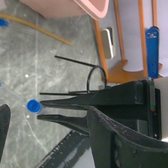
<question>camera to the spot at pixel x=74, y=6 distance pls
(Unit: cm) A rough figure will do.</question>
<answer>Roughly 30 cm.</answer>
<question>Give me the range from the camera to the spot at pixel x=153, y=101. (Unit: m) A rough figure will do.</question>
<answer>It's about 0.17 m away.</answer>
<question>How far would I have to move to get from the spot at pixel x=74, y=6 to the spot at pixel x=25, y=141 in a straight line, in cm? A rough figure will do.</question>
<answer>Best guess: 31 cm.</answer>
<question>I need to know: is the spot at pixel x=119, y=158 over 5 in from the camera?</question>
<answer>No</answer>
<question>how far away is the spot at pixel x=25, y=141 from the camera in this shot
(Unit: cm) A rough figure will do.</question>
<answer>Roughly 37 cm.</answer>
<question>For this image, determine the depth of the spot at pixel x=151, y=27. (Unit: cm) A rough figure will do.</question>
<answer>It's about 51 cm away.</answer>
